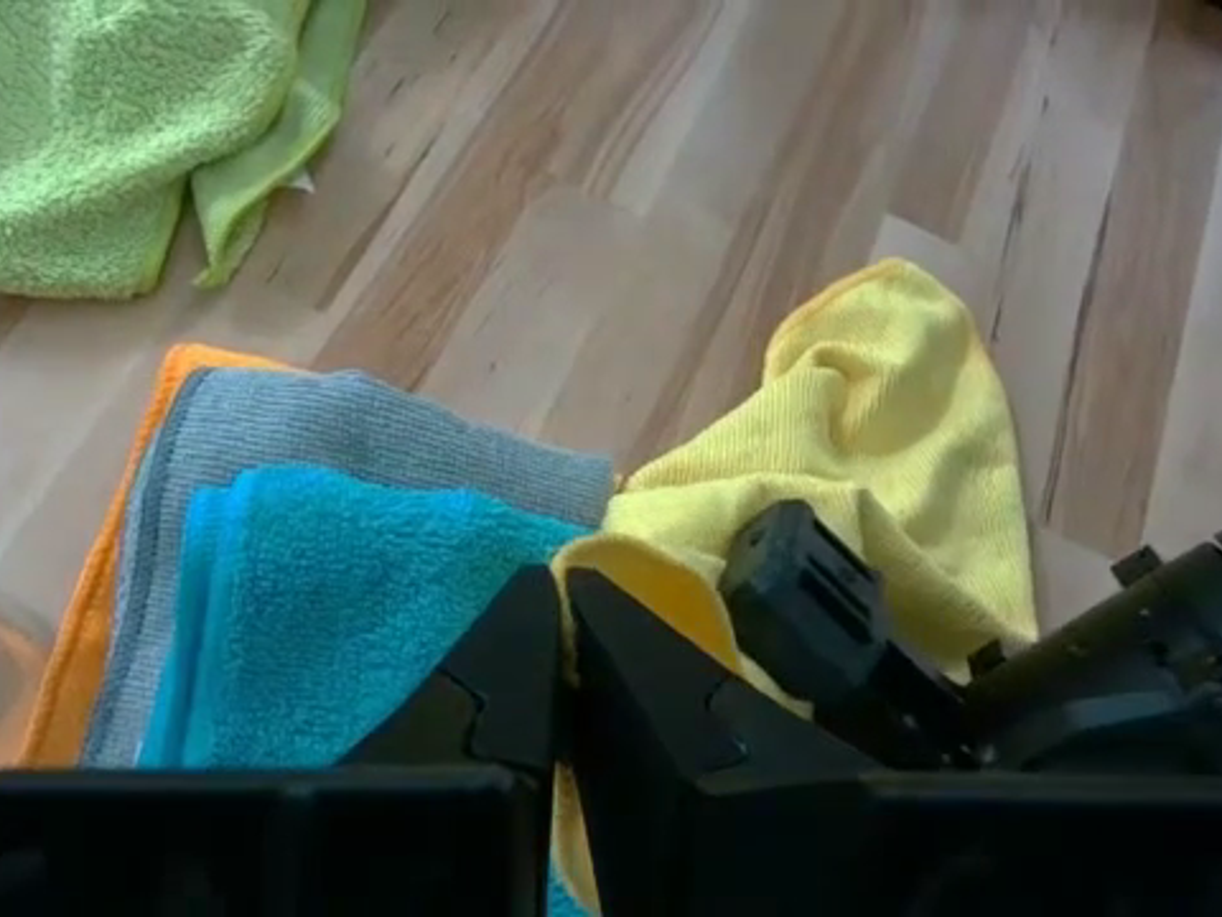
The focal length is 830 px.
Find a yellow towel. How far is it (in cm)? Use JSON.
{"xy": [866, 434], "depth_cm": 30.2}
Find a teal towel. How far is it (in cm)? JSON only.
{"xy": [347, 571], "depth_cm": 20.1}
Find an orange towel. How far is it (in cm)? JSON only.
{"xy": [70, 689], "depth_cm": 23.3}
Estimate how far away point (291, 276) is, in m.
0.31
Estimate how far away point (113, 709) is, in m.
0.21
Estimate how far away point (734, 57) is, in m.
0.36
